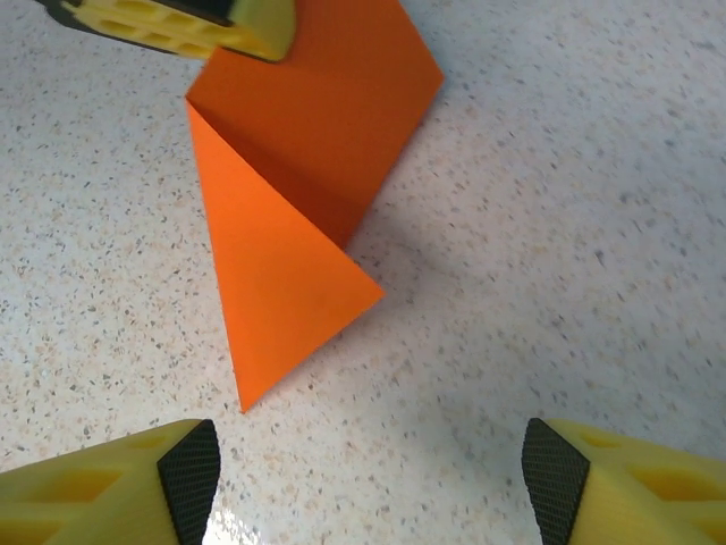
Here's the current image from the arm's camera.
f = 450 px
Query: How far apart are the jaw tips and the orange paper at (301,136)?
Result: That's about 122 millimeters.
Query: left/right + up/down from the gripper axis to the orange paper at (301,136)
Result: Move the gripper 27 millimeters left and 45 millimeters up.
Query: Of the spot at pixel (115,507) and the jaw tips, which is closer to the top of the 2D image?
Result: The jaw tips are closer to the top edge than the spot at pixel (115,507).
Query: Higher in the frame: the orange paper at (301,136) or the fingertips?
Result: In the frame, the orange paper at (301,136) appears higher than the fingertips.
